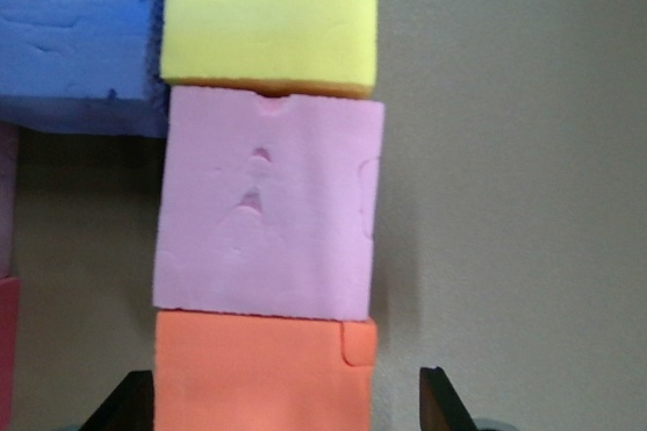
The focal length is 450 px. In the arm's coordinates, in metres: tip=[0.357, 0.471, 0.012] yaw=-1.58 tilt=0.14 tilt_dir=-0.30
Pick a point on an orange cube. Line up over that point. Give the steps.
Orange cube: pixel (263, 401)
Going straight down, the gripper lands at: (287, 374)
Gap right in the image ≈ -0.006 m
Gap up in the image ≈ 0.007 m (as if seen from straight overhead; perspective puts the point's pixel below the landing spot)
Image right, in the arm's axes = (cos(yaw), sin(yaw)) = (cos(-1.58), sin(-1.58)) = (-0.009, -1.000)
Image up, in the arm's axes = (-sin(yaw), cos(yaw)) = (1.000, -0.009)
Move = gap right × image right + gap up × image up = -0.006 × (-0.009, -1.000) + 0.007 × (1.000, -0.009) = (0.007, 0.006) m
Target = tip + move = (0.357, 0.471) + (0.007, 0.006) = (0.364, 0.477) m
Length of the move = √(0.007² + 0.006²) = 0.009 m
Lined up to begin with (within 0.02 m)? 0.009 < 0.02, so yes
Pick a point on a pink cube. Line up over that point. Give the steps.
Pink cube: pixel (266, 208)
Going straight down, the gripper lands at: (287, 374)
Gap right in the image ≈ -0.005 m
Gap up in the image ≈ 0.059 m
Image right, in the arm's axes = (cos(yaw), sin(yaw)) = (cos(-1.58), sin(-1.58)) = (-0.009, -1.000)
Image up, in the arm's axes = (-sin(yaw), cos(yaw)) = (1.000, -0.009)
Move = gap right × image right + gap up × image up = -0.005 × (-0.009, -1.000) + 0.059 × (1.000, -0.009) = (0.059, 0.004) m
Target = tip + move = (0.357, 0.471) + (0.059, 0.004) = (0.416, 0.475) m
Length of the move = √(0.059² + 0.004²) = 0.059 m
Lined up to begin with (within 0.02 m)? 0.059 ≥ 0.02, so no
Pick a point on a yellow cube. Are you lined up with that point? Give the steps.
Yellow cube: pixel (271, 6)
Going straight down, the gripper lands at: (287, 374)
Gap right in the image ≈ -0.003 m
Gap up in the image ≈ 0.115 m
Image right, in the arm's axes = (cos(yaw), sin(yaw)) = (cos(-1.58), sin(-1.58)) = (-0.009, -1.000)
Image up, in the arm's axes = (-sin(yaw), cos(yaw)) = (1.000, -0.009)
Move = gap right × image right + gap up × image up = -0.003 × (-0.009, -1.000) + 0.115 × (1.000, -0.009) = (0.115, 0.002) m
Target = tip + move = (0.357, 0.471) + (0.115, 0.002) = (0.472, 0.473) m
Length of the move = √(0.115² + 0.002²) = 0.115 m
Lined up (within 0.02 m)? 0.115 ≥ 0.02, so no
